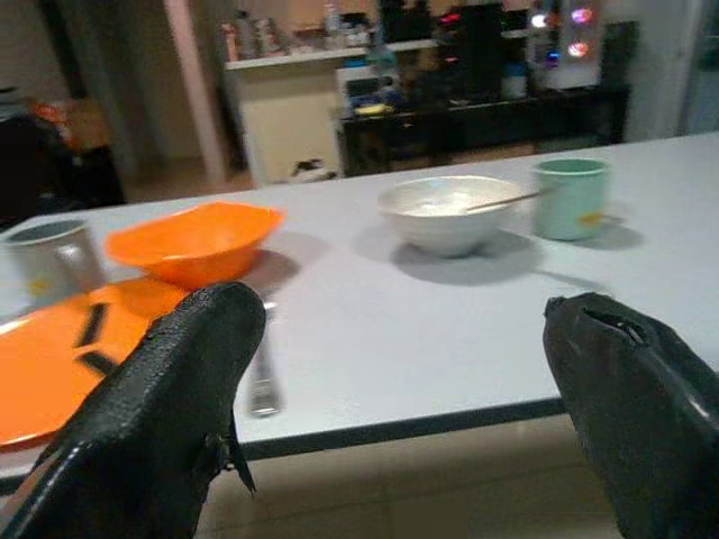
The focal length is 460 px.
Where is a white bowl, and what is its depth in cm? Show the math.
Position in the image: (425, 229)
Opposite edges: (385, 216), (506, 216)
Apparent size = 506 − 385 = 121 px
Physical size ≈ 12.1 cm
Distance from the camera = focal length × physical size ÷ apparent size = 460 × 12.1 ÷ 121 = 46.0 cm
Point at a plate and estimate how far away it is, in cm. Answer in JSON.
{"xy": [91, 330], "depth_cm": 41.0}
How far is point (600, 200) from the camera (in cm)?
49.1
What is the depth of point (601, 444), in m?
0.079
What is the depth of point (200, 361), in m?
0.071
